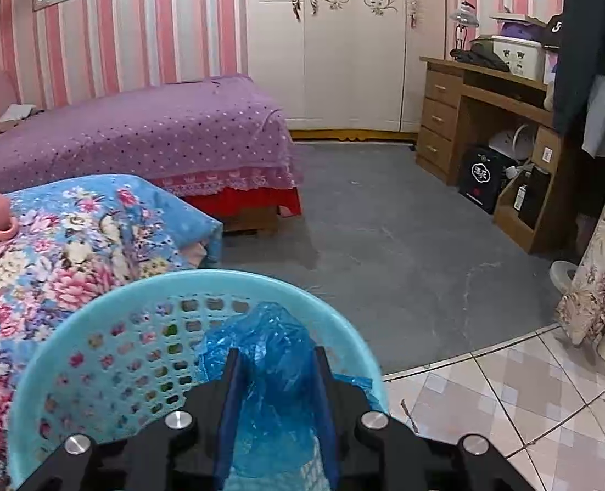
how much behind the bedspread located at (82, 249) is the tiled floor located at (521, 402)
A. 69 centimetres B. 18 centimetres C. 10 centimetres D. 36 centimetres
Answer: D.
What depth does the camera see the point at (38, 122) at?
A. 46 centimetres B. 147 centimetres C. 82 centimetres
Answer: B.
does the camera sit more than 20 centimetres from the point at (173, 253)
A. No B. Yes
Answer: B.
Is the point at (259, 453) nearer than 30 centimetres to the camera or not?
A. Yes B. No
Answer: A.
Quick sanity check: the blue plastic bag located at (268, 364) more than 20 centimetres out from the camera?
A. No B. Yes
Answer: A.
What is the depth value of the basket located at (82, 375)?
A. 35 centimetres B. 22 centimetres
Answer: B.
Is the point at (93, 387) nearer the camera than the point at (99, 260), or is it the reverse?
A. the point at (99, 260) B. the point at (93, 387)
Answer: B.
